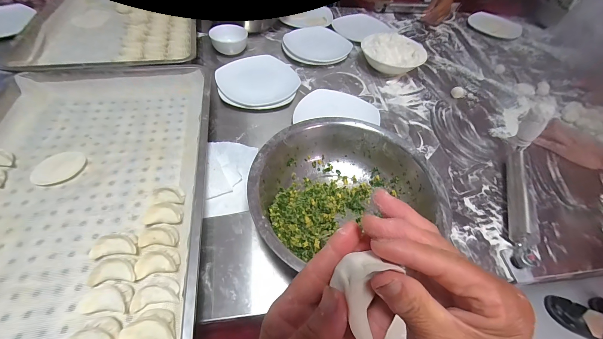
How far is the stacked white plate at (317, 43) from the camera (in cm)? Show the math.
Edge pixels: (281, 45), (353, 45)
Physical span ≈ 20.4 cm
Span in pixels = 353 − 281 = 72 px
Focal length ≈ 260 px
Depth = focal length × physical span ÷ span in pixels = 260 × 20.4 ÷ 72 = 73.7 cm
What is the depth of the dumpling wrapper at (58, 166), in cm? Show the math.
Edge pixels: (29, 178), (87, 159)
Physical span ≈ 10.6 cm
Span in pixels = √((87 − 29)² + (178 − 159)²) = 61 px
Depth = focal length × physical span ÷ span in pixels = 260 × 10.6 ÷ 61 = 45.2 cm
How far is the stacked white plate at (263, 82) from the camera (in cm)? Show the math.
Edge pixels: (218, 91), (297, 74)
Physical span ≈ 18.9 cm
Span in pixels = √((297 − 218)² + (91 − 74)²) = 81 px
Depth = focal length × physical span ÷ span in pixels = 260 × 18.9 ÷ 81 = 60.7 cm
